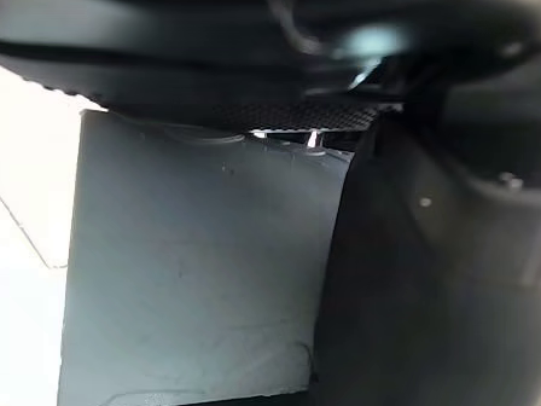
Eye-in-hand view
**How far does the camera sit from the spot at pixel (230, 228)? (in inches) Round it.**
3 inches

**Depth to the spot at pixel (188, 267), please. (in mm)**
76 millimetres

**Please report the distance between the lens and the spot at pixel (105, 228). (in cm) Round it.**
7 centimetres

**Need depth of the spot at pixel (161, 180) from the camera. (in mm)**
76 millimetres

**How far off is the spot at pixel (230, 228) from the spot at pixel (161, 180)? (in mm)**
18 millimetres

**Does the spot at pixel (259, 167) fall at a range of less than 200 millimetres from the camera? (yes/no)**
yes

